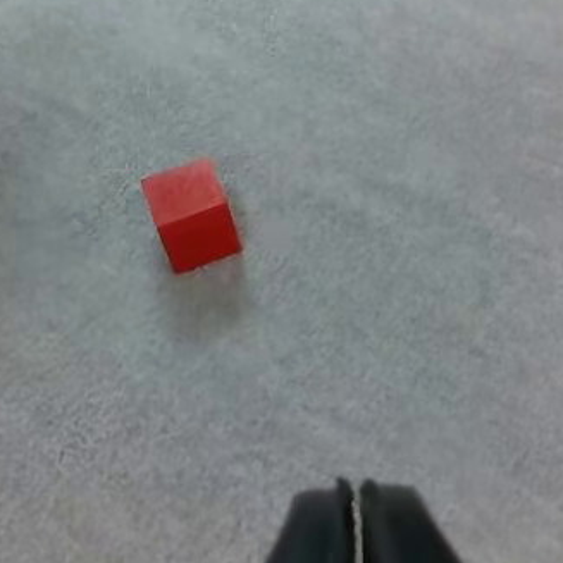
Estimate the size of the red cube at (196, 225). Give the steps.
True size ≈ 5.3 cm
Edges: (176, 168), (209, 262)
Size in the image = √((209 − 176)² + (262 − 168)²) = 100 px
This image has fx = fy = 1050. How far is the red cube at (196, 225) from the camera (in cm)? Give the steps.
Depth = focal length × true size / size in the image = 1050 × 5.3 / 100 = 55.6 cm
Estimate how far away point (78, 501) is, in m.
0.487
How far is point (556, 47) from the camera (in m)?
0.632
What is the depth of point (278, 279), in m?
0.553
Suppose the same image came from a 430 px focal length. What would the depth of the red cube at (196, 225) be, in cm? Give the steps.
Depth = focal length × true size / size in the image = 430 × 5.3 / 100 = 22.8 cm
